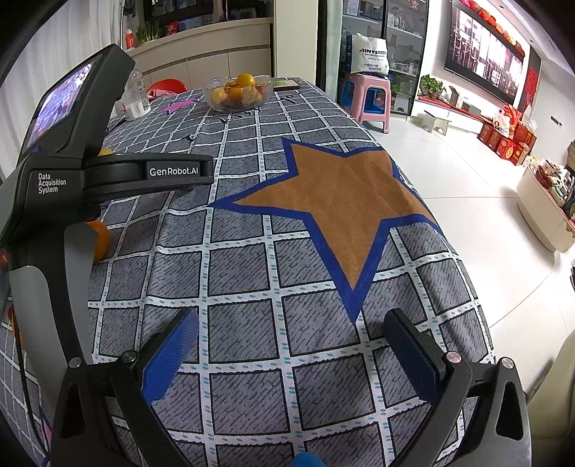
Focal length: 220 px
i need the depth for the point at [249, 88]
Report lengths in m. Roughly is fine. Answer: About 0.28 metres.
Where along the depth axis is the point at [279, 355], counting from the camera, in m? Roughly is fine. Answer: About 0.10 metres.
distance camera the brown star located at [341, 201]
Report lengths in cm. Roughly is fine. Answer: About 16 centimetres.
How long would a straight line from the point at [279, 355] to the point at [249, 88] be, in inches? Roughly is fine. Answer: About 14 inches.
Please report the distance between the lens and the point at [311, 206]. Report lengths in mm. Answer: About 163 millimetres.
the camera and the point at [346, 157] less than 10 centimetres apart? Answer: No.
